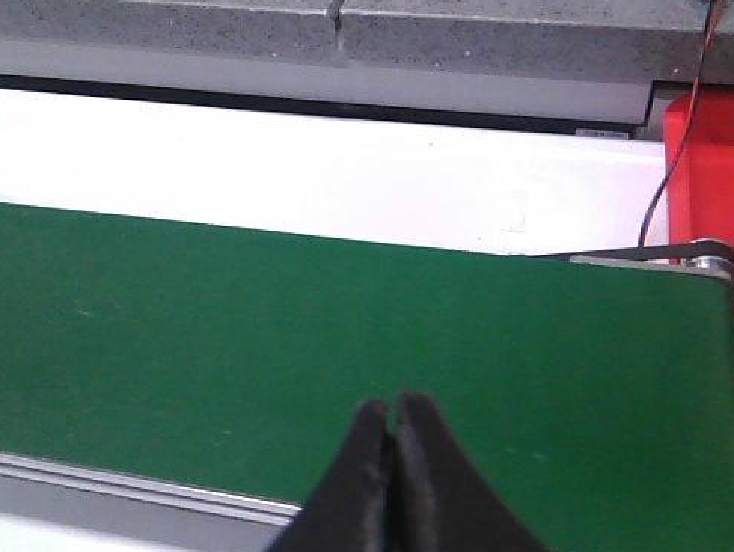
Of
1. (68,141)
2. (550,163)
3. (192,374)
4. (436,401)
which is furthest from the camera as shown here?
(68,141)

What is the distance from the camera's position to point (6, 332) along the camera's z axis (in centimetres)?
38.0

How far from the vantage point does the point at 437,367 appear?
1.113 feet

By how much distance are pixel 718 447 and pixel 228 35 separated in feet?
1.382

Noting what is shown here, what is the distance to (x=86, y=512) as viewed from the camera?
15.22 inches

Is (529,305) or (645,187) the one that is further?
(645,187)

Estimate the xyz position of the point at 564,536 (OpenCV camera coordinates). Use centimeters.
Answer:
(7.5, 9.8, 28.3)

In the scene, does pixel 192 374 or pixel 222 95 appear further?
pixel 222 95

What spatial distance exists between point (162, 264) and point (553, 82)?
0.299 metres

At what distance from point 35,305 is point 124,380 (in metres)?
0.077

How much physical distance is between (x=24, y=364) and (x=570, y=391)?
256 mm

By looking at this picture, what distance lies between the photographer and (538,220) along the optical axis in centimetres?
49.2

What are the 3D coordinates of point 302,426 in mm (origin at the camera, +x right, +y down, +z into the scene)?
(-28, 65, 326)

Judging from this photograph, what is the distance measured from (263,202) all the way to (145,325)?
179mm

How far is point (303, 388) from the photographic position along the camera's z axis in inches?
13.35

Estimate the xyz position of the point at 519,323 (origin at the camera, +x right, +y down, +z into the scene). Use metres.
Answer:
(0.072, 0.022, 0.350)

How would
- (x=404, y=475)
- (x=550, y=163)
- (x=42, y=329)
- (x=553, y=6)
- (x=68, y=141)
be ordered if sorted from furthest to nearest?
(x=68, y=141) > (x=550, y=163) > (x=553, y=6) > (x=42, y=329) > (x=404, y=475)

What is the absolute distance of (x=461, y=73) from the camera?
53.0 cm

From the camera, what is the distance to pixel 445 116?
1.862 ft

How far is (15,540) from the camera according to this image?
382 mm

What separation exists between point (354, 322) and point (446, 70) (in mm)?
241

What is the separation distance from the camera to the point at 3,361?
0.368m

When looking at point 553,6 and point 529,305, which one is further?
point 553,6
